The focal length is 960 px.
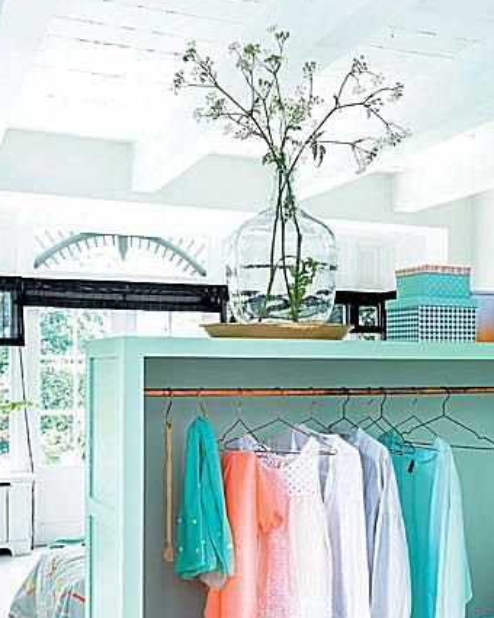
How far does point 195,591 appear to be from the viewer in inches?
117

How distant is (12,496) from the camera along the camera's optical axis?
22.5 ft

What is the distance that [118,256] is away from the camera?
7590 mm

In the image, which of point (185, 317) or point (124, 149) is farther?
point (185, 317)

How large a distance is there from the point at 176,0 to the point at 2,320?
4279 millimetres

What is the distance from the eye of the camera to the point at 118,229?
24.3 ft

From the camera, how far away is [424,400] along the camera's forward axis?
330cm

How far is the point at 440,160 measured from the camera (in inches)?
216

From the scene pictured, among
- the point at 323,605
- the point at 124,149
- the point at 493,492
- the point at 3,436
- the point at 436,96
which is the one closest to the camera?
the point at 323,605

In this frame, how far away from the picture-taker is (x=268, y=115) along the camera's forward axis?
2.86m

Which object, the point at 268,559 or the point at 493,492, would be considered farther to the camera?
the point at 493,492

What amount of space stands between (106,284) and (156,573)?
4.64 m

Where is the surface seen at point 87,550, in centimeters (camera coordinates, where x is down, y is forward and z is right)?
(72, 285, -48)

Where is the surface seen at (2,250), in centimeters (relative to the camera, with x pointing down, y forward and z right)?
(-41, 724, -178)

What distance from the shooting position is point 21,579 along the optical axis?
612 cm

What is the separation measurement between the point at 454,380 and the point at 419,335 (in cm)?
43

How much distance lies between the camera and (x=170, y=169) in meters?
4.68

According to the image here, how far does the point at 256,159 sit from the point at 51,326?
2.70 m

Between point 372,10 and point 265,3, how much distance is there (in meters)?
0.66

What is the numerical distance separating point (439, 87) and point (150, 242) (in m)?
3.81

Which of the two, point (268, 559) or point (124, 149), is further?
point (124, 149)

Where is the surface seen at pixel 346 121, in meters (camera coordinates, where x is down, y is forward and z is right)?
(-0.90, 4.75, 0.49)

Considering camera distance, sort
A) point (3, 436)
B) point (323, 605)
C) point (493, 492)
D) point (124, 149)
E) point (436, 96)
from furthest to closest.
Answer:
point (3, 436), point (124, 149), point (436, 96), point (493, 492), point (323, 605)
